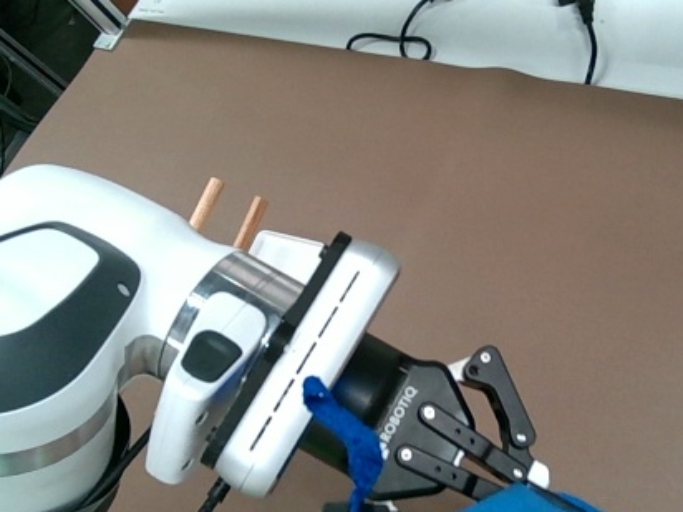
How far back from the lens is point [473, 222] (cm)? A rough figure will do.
69 cm.
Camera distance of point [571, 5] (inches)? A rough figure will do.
30 in.
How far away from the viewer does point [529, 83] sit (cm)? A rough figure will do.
74 cm.
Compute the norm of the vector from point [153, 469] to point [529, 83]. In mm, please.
611 mm.
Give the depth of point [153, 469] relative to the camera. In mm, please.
303 mm.
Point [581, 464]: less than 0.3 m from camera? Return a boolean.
False
